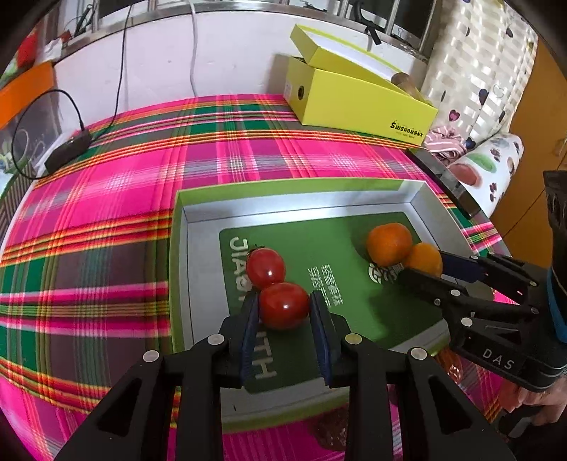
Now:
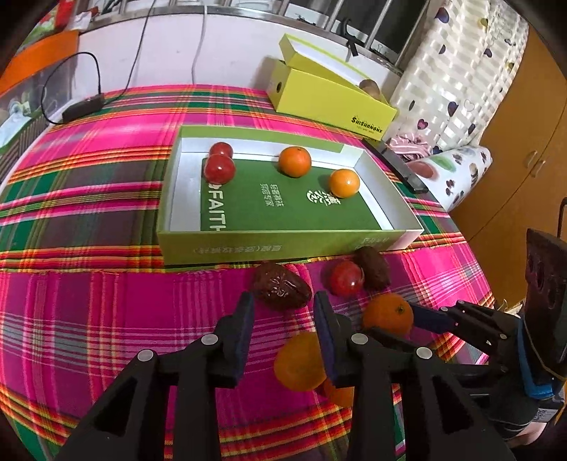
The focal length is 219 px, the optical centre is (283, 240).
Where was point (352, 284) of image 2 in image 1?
hidden
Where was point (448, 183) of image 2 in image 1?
[491, 187]
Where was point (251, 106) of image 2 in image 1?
[270, 120]
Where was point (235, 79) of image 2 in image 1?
[243, 86]
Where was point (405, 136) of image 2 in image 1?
[438, 130]
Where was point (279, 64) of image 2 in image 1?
[294, 62]
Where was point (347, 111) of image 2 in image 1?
[385, 116]
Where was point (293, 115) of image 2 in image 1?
[323, 126]
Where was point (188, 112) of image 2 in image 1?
[191, 143]
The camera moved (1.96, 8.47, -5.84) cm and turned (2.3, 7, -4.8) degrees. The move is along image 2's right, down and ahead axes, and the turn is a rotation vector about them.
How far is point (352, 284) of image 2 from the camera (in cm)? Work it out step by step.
Same point in image 1: hidden, so can't triangulate
Estimated depth ≈ 15.5 cm
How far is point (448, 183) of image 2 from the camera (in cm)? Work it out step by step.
Same point in image 1: (491, 187)
Lens distortion: too large to triangulate
Estimated depth ≈ 46.5 cm
